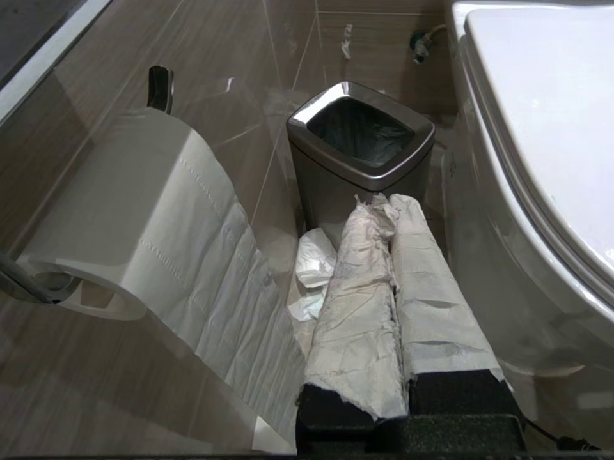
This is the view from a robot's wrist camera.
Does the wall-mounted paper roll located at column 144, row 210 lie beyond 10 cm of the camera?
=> Yes.
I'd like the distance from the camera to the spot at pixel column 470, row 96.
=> 55.2 cm.
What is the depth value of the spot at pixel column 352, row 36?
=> 103.3 cm.
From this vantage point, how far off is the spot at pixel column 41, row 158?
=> 28.0 cm.
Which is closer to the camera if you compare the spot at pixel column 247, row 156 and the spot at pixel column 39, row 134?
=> The spot at pixel column 39, row 134.
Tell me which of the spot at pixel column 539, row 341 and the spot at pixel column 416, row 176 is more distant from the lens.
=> The spot at pixel column 416, row 176.
